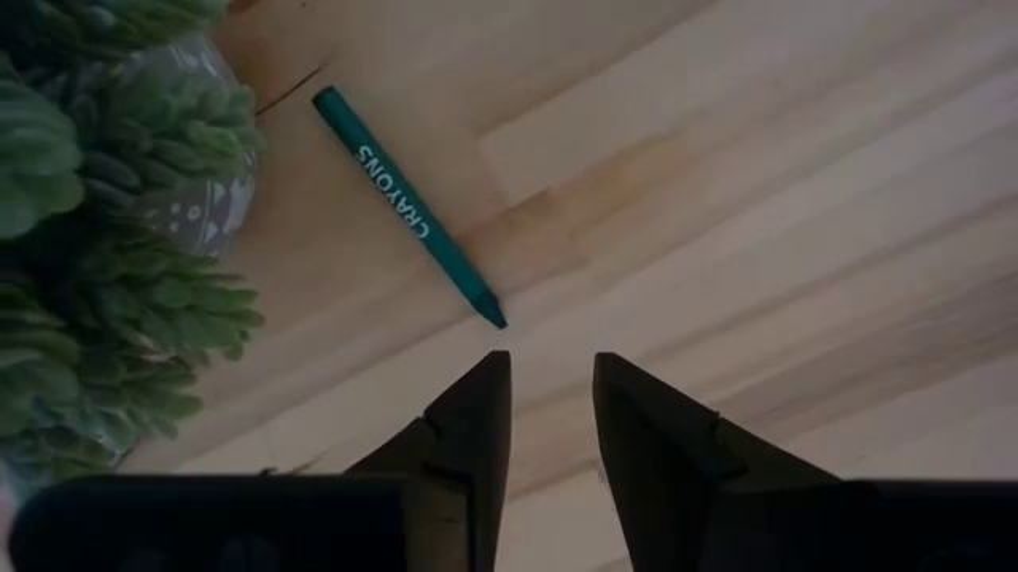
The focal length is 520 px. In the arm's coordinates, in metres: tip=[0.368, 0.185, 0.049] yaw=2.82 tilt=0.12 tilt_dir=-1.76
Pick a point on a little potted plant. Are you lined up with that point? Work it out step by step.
Little potted plant: at (96, 223)
Spot straight below the gripper: (547, 307)
Gap right in the image ≈ -0.073 m
Gap up in the image ≈ 0.036 m
Image right, in the arm's axes = (cos(yaw), sin(yaw)) = (cos(2.82), sin(2.82)) = (-0.949, 0.316)
Image up, in the arm's axes = (-sin(yaw), cos(yaw)) = (-0.316, -0.949)
Move = gap right · image right + gap up · image up = -0.073 · (-0.949, 0.316) + 0.036 · (-0.316, -0.949) = (0.058, -0.057) m
Goal = tip + move = (0.368, 0.185) + (0.058, -0.057) = (0.426, 0.128) m
Distance to move = √(0.058² + (-0.057)²) = 0.081 m
Lined up (within 0.02 m)? 0.081 ≥ 0.02, so no
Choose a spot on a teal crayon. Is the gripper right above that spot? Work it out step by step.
Teal crayon: at (411, 205)
Spot straight below the gripper: (547, 307)
Gap right in the image ≈ -0.040 m
Gap up in the image ≈ 0.033 m
Image right, in the arm's axes = (cos(yaw), sin(yaw)) = (cos(2.82), sin(2.82)) = (-0.949, 0.316)
Image up, in the arm's axes = (-sin(yaw), cos(yaw)) = (-0.316, -0.949)
Move = gap right · image right + gap up · image up = -0.040 · (-0.949, 0.316) + 0.033 · (-0.316, -0.949) = (0.028, -0.044) m
Goal = tip + move = (0.368, 0.185) + (0.028, -0.044) = (0.396, 0.141) m
Distance to move = √(0.028² + (-0.044)²) = 0.052 m
Lined up (within 0.02 m)? 0.052 ≥ 0.02, so no
